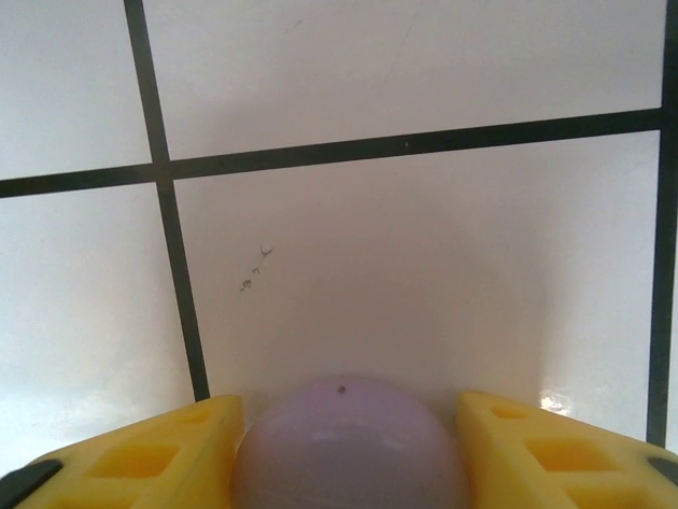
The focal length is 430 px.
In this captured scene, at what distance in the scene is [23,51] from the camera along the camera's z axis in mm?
87

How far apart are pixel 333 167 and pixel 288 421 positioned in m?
0.051

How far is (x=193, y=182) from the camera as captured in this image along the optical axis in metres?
0.089

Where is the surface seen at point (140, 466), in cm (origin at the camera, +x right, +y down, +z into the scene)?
(-3.4, 3.7, 7.3)

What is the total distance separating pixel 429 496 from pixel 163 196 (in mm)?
79

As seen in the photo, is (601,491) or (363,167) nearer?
(601,491)

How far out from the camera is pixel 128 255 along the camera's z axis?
9.4 cm

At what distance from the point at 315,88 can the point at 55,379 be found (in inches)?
3.62

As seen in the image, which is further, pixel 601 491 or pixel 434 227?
pixel 434 227

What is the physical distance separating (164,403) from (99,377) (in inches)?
0.66

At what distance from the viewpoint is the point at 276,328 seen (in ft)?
0.308

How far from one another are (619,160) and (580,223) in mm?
13

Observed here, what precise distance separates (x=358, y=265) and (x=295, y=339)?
2.2 cm

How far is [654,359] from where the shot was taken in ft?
0.286

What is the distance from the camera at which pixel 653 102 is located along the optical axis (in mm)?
78

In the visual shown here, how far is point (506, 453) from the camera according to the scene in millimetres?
65

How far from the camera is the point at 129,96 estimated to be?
0.285 feet

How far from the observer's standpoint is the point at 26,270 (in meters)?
0.097

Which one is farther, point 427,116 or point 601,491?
point 427,116

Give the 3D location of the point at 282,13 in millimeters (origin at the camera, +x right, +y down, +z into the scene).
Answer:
(-11, -46, 81)

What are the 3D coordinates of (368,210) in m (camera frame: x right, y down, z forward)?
(0.006, -0.009, 0.087)
